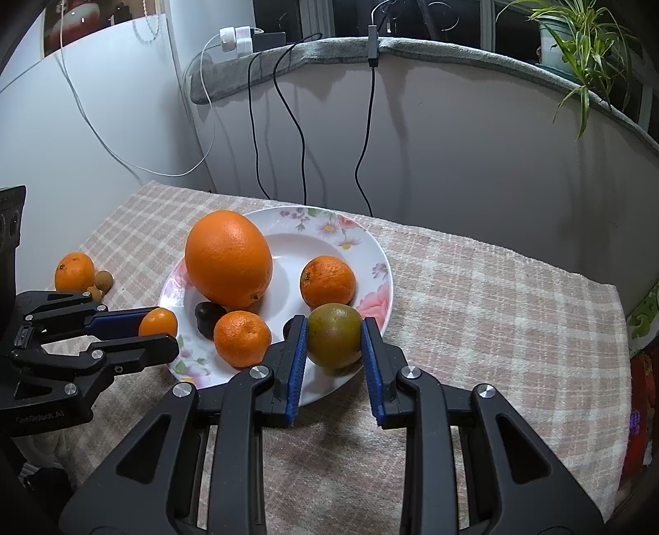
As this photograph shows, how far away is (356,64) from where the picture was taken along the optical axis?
288 mm

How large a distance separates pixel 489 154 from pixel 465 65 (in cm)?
13.8

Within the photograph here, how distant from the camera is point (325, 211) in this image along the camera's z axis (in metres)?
0.22

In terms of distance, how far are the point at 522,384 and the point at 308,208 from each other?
23.0cm

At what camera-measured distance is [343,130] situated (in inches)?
15.04

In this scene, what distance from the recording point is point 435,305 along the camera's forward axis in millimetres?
184

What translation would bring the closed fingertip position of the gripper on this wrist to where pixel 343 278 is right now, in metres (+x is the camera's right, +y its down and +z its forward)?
(0.006, -0.025, 0.033)

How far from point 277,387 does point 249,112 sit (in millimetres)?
499

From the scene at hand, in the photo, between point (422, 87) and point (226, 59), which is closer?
point (422, 87)

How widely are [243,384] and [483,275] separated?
209 mm

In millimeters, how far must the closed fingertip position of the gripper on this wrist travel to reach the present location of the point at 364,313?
34

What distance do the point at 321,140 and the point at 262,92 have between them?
147mm

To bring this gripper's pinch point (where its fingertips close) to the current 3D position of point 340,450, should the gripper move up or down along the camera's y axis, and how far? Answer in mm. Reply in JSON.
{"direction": "down", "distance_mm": 75}

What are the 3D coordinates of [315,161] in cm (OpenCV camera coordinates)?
(-2.9, -18.4, 44.9)

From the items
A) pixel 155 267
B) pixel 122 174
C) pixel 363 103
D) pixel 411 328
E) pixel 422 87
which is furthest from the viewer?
pixel 122 174

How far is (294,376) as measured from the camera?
0.08 m

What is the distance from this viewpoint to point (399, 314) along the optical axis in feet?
0.60

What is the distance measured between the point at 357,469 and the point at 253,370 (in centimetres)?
9.8

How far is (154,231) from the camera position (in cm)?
29.1

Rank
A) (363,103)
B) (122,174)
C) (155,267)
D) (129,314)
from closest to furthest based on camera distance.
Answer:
(129,314) < (155,267) < (363,103) < (122,174)

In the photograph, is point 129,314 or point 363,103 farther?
point 363,103

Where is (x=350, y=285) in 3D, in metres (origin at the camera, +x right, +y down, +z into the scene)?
(0.012, 0.016, 0.164)

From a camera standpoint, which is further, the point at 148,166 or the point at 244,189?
the point at 244,189

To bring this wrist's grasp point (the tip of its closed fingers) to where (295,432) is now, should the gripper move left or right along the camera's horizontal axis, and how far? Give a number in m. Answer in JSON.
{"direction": "left", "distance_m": 0.023}

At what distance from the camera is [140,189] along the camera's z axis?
403 millimetres

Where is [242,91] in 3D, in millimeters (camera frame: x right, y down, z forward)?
(-170, -322, 385)

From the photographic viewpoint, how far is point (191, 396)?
0.205 ft
